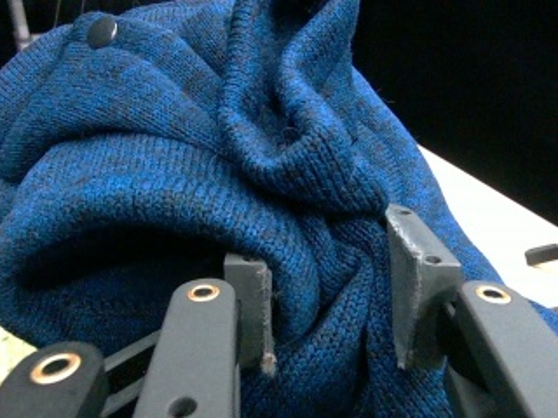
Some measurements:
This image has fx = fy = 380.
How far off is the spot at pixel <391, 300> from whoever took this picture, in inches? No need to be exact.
4 in, roughly.

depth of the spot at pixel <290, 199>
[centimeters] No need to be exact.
I'd say 9 cm.

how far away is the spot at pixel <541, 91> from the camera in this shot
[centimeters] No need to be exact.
Estimated at 124 cm.

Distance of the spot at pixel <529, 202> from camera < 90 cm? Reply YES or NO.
NO

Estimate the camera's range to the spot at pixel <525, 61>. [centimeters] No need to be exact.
Roughly 125 cm.

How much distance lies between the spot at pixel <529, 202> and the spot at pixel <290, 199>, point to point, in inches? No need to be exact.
Straight line: 62 in.

